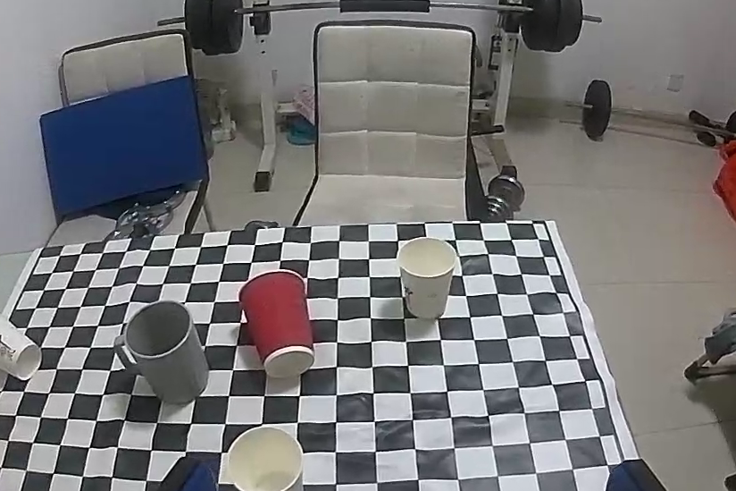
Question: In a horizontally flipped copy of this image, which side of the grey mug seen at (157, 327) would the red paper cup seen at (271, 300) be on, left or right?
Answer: left

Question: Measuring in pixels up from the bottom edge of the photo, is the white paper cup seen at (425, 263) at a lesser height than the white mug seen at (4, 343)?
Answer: no

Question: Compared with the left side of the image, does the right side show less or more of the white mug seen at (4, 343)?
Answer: less

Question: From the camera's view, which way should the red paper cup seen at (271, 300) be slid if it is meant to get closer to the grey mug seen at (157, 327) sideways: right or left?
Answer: left

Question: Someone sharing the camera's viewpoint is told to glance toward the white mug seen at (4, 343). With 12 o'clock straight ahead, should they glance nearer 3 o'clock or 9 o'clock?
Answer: 9 o'clock

